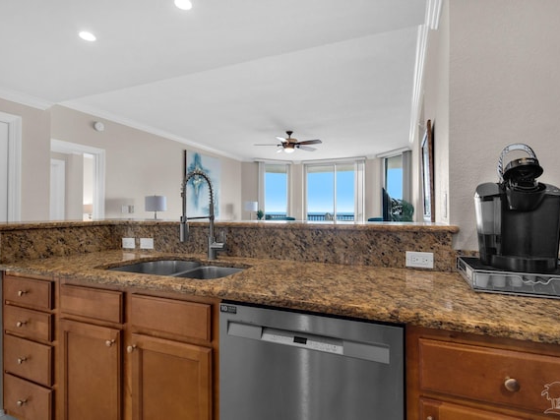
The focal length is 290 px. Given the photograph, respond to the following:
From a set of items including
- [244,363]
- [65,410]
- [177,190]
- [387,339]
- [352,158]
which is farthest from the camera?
[352,158]

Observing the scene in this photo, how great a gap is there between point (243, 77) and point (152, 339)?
2.73 meters

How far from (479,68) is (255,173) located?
7.02 meters

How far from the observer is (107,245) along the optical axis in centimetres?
212

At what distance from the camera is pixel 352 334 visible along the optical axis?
869 mm

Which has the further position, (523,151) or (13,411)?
(13,411)

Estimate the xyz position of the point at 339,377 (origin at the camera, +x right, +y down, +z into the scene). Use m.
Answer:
(0.18, 0.50, 0.88)

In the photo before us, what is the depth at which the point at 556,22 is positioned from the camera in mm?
1136

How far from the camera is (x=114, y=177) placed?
14.3 feet

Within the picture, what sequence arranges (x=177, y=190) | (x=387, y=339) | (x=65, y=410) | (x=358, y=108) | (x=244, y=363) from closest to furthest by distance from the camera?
(x=387, y=339)
(x=244, y=363)
(x=65, y=410)
(x=358, y=108)
(x=177, y=190)

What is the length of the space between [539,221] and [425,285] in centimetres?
44

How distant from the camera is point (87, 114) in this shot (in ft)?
13.3

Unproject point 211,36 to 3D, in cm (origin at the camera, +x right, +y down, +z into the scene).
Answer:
(-49, -124, 211)

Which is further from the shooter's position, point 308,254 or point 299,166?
point 299,166

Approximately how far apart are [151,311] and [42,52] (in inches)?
94.7

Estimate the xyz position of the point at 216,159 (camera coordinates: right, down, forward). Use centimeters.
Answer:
(-144, -114, 669)

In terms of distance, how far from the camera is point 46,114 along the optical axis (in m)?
3.37

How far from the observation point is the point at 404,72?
2926mm

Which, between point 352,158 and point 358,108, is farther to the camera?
point 352,158

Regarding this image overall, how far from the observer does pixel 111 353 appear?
4.15 ft

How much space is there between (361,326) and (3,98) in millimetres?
3969

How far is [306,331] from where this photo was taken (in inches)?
36.4

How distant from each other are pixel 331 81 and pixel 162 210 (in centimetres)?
288
